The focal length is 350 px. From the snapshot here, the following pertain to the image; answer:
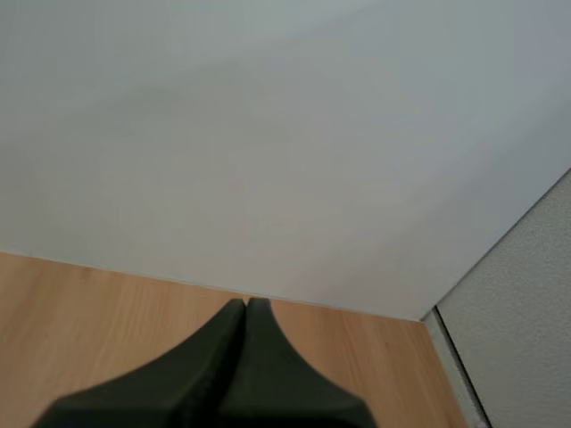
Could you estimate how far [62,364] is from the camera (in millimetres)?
373

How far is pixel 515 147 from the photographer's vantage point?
38.5 centimetres

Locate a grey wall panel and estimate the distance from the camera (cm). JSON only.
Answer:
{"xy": [518, 329], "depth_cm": 44.4}

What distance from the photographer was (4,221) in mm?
407

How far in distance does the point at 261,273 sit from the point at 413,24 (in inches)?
13.94

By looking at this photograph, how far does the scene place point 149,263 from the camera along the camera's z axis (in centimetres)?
47.2

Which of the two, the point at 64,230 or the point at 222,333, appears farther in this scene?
the point at 64,230

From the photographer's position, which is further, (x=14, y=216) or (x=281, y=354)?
(x=14, y=216)

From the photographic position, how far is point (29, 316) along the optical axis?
398 mm

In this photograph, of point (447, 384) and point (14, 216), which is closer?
point (14, 216)

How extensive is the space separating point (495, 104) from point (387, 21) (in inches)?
5.84

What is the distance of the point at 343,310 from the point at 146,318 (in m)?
0.304

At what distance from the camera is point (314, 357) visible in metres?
0.488

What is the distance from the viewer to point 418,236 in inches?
18.63

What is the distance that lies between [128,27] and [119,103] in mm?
70

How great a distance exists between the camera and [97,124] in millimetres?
332

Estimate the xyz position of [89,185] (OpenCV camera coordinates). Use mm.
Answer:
(-219, -35, 380)

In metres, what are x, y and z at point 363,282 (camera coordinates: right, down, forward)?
(0.117, 0.100, 0.532)
